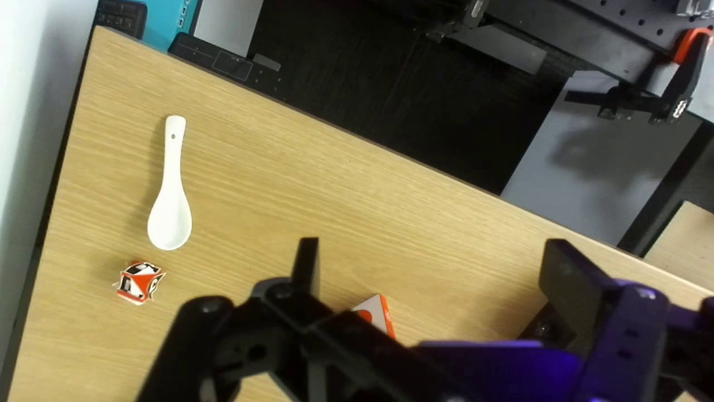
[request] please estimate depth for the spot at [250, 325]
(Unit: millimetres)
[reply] 110
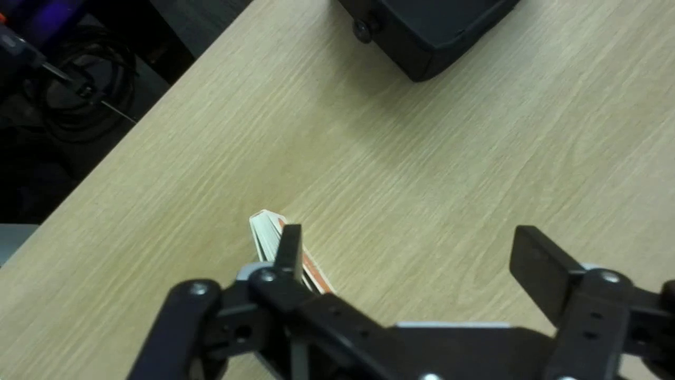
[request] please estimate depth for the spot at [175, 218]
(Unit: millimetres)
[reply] 365
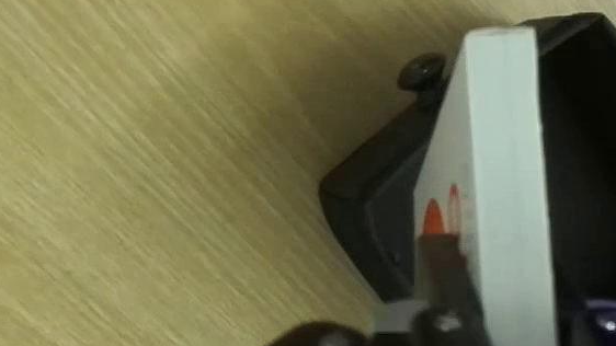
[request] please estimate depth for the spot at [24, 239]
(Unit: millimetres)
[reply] 359
